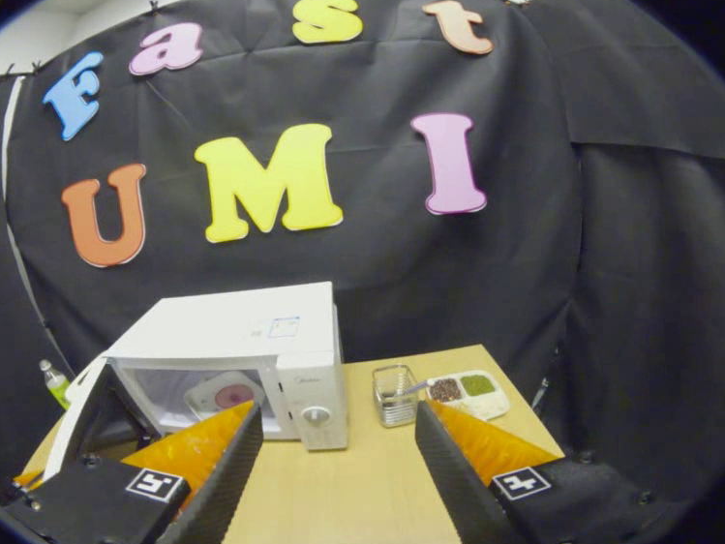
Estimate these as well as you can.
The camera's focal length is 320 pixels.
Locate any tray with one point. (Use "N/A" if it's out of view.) <471, 392>
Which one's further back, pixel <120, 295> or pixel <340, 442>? Pixel <120, 295>, I'd say.
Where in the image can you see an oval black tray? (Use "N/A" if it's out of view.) N/A
